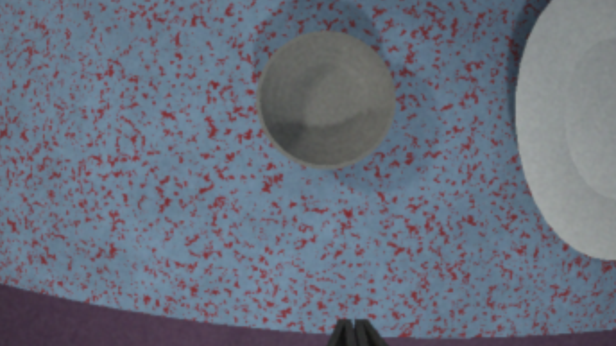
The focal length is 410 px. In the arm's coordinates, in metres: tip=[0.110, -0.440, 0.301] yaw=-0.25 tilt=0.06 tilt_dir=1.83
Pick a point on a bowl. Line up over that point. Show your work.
Bowl: pixel (325, 99)
Spot straight below the gripper: (332, 184)
Error right in the picture ≈ -0.008 m
Error up in the picture ≈ 0.063 m
Picture right, in the arm's axes = (cos(yaw), sin(yaw)) = (cos(-0.25), sin(-0.25)) = (0.969, -0.247)
Picture up, in the arm's axes = (-sin(yaw), cos(yaw)) = (0.247, 0.969)
Move = error right · picture right + error up · picture up = -0.008 · (0.969, -0.247) + 0.063 · (0.247, 0.969) = (0.008, 0.063) m
Target = tip + move = (0.110, -0.440) + (0.008, 0.063) = (0.118, -0.377) m
Length of the move = √(0.008² + 0.063²) = 0.064 m
Already lined up (within 0.02 m)? 0.064 ≥ 0.02, so no
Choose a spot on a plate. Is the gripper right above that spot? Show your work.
Plate: pixel (611, 117)
Spot straight below the gripper: (332, 184)
Error right in the picture ≈ 0.245 m
Error up in the picture ≈ 0.073 m
Picture right, in the arm's axes = (cos(yaw), sin(yaw)) = (cos(-0.25), sin(-0.25)) = (0.969, -0.247)
Picture up, in the arm's axes = (-sin(yaw), cos(yaw)) = (0.247, 0.969)
Move = error right · picture right + error up · picture up = 0.245 · (0.969, -0.247) + 0.073 · (0.247, 0.969) = (0.255, 0.010) m
Target = tip + move = (0.110, -0.440) + (0.255, 0.010) = (0.365, -0.430) m
Length of the move = √(0.255² + 0.010²) = 0.255 m
Lined up (within 0.02 m)? 0.255 ≥ 0.02, so no
